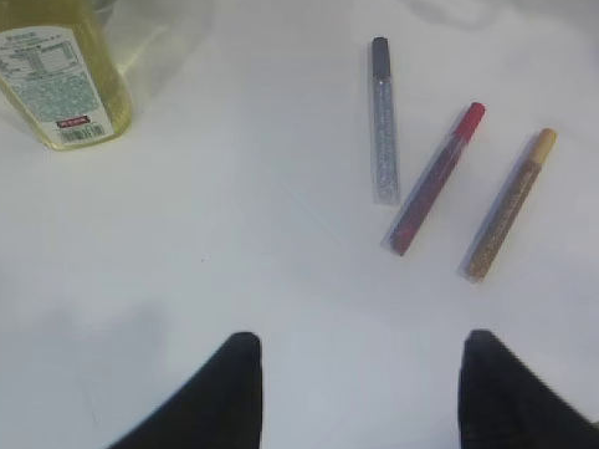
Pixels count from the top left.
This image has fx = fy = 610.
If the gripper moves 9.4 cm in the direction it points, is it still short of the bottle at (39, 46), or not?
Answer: yes
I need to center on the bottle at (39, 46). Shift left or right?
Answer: I'm going with left.
